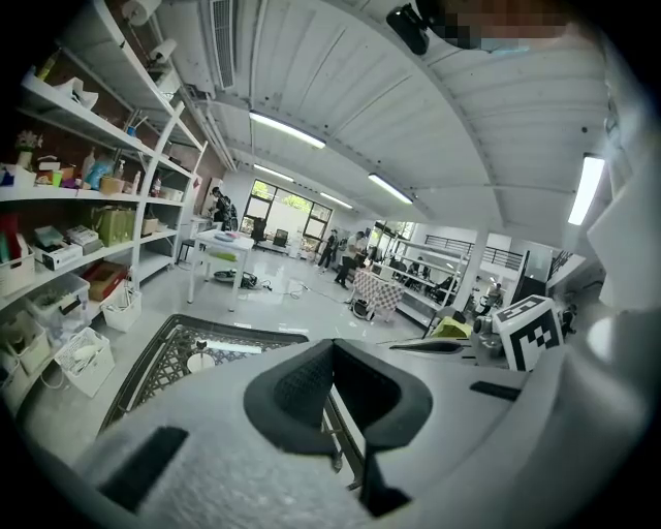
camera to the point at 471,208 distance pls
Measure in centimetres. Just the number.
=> 259.4
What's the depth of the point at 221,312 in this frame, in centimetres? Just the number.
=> 154.4
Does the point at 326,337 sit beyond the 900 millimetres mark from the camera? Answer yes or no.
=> yes
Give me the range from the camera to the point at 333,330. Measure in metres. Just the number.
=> 2.094
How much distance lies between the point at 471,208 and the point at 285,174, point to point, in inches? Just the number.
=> 194.5
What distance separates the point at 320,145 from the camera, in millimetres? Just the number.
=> 2045
